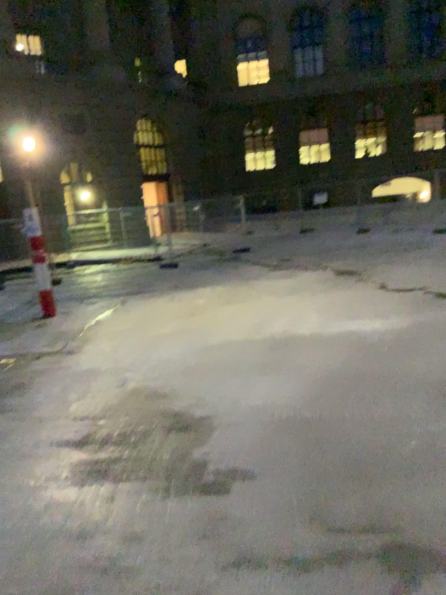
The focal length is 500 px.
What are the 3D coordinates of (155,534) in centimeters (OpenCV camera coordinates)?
(-34, 126, 256)

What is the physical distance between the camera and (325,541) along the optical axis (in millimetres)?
2371

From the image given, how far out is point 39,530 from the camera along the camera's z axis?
2684mm

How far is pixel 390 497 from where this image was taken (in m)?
2.66

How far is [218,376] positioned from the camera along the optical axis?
15.8ft

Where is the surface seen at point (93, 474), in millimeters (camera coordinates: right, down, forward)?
(-841, 1194, 3230)

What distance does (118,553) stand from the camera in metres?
2.44

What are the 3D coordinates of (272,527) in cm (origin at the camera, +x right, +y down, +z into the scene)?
(25, 120, 251)

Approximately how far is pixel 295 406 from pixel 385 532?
1598mm

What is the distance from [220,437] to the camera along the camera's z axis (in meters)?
3.57

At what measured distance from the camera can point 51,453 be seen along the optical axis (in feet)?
11.8

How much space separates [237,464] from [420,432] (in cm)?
126

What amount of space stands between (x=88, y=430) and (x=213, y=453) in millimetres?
1144

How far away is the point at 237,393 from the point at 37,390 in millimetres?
2011

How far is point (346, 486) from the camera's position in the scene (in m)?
2.81

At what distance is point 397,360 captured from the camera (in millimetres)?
4766
